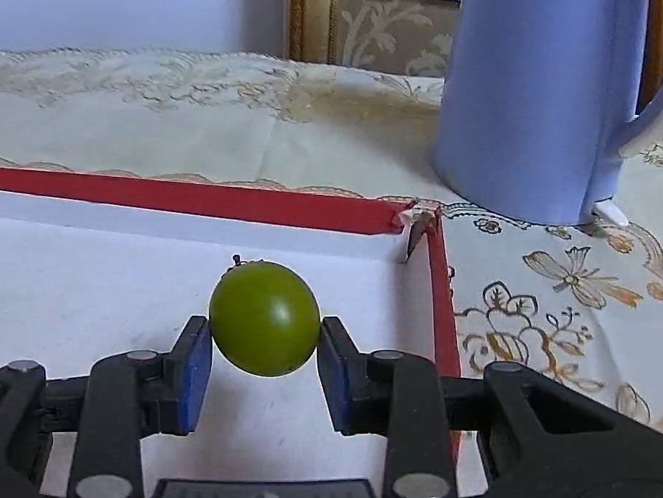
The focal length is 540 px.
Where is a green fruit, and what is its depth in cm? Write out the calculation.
Position in the image: (263, 310)
Opposite edges: (253, 373), (275, 262)
Apparent size = √((275 − 253)² + (373 − 262)²) = 113 px
True size ≈ 3.0 cm
Distance from the camera = focal length × true size ÷ apparent size = 540 × 3.0 ÷ 113 = 14.3 cm
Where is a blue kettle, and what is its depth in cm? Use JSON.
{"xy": [541, 127], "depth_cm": 30.5}
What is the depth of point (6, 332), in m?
0.237
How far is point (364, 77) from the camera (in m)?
0.569
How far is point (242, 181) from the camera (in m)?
0.372
